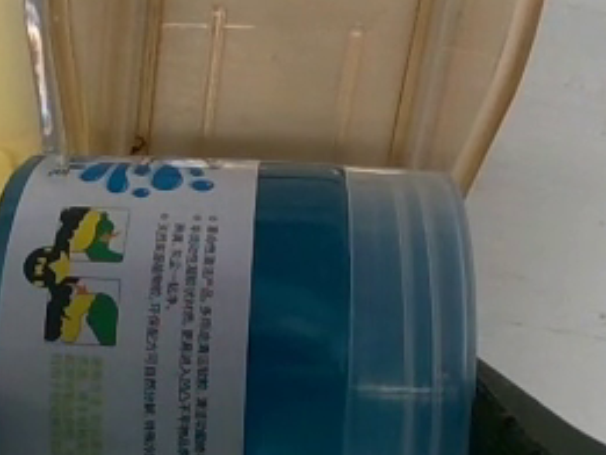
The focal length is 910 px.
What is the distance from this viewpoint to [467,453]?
0.423 ft

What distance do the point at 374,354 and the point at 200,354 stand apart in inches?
0.94

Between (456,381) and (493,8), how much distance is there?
0.375 ft

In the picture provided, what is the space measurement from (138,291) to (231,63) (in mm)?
104

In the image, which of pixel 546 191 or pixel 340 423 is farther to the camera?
pixel 546 191

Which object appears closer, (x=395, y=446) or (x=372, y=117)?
(x=395, y=446)

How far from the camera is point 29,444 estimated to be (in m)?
0.12

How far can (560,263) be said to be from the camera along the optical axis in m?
0.23

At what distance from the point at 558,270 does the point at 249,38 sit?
98 mm

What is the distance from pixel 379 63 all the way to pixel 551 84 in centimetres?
4.1

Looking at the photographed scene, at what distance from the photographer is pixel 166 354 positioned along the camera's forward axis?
123 mm

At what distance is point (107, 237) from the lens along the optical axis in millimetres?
127

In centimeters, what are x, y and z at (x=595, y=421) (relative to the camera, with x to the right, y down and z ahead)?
(8.0, 5.4, 25.1)

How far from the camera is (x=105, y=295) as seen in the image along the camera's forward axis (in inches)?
4.87

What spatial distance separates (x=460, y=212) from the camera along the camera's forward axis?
138 millimetres

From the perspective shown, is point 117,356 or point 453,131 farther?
point 453,131

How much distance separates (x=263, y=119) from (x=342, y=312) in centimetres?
10.4

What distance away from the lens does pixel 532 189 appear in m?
0.23

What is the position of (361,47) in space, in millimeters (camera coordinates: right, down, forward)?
(13, -42, 216)

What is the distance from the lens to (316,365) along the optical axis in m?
0.12

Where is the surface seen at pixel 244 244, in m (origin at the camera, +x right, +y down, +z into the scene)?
(-0.008, 0.003, 0.128)
